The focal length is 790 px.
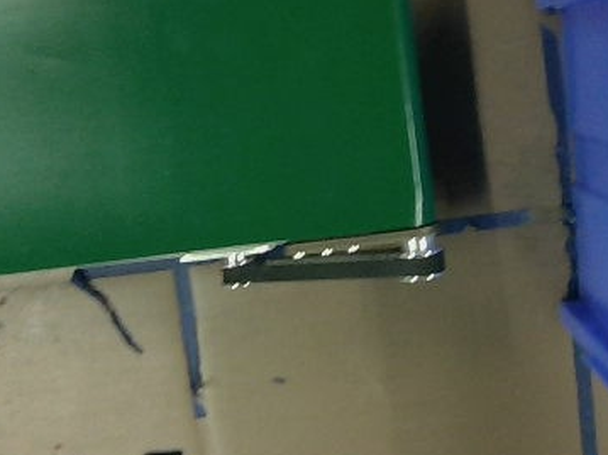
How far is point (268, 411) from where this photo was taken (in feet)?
1.653

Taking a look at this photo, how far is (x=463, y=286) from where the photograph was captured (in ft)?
1.582

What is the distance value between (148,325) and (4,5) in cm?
20.5

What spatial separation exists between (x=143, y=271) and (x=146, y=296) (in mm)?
16

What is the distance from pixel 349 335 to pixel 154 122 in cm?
18.2

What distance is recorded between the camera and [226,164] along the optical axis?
40.5 centimetres

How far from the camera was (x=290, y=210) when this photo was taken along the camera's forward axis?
1.332ft

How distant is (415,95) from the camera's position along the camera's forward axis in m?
0.395

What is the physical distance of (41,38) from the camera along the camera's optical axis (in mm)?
398

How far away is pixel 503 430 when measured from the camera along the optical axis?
0.498m

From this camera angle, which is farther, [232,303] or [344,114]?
[232,303]

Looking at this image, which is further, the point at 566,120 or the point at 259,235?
the point at 566,120

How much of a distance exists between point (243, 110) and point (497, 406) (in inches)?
9.81

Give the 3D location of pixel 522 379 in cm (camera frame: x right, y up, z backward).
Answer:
(13.7, -9.6, -49.1)

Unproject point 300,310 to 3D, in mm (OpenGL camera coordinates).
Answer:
(-2, -51, -491)

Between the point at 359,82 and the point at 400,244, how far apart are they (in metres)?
0.087

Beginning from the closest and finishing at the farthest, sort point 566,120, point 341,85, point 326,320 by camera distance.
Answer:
point 341,85 → point 566,120 → point 326,320

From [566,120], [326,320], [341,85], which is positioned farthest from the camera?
[326,320]

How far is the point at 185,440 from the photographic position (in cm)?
51.0

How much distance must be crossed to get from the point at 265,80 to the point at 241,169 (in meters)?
0.047

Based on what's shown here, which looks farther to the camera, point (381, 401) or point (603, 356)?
point (381, 401)

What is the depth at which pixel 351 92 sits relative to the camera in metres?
0.394

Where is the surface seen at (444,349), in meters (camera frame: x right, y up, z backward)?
(0.088, -0.076, -0.490)
